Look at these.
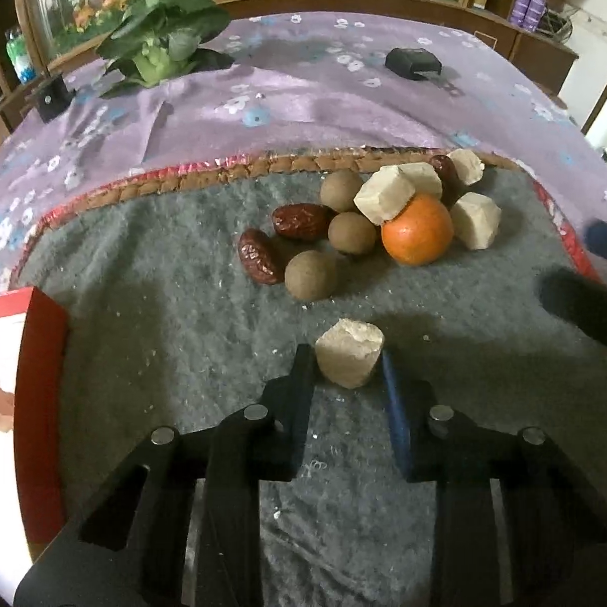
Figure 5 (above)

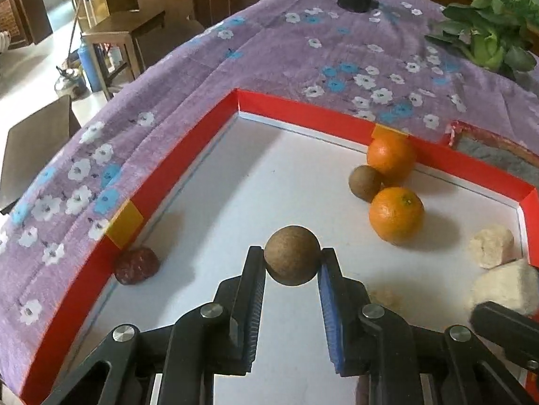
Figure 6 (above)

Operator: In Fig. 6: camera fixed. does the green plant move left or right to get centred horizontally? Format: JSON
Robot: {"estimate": "left"}
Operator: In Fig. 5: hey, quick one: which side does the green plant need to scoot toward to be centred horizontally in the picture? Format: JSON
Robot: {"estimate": "right"}
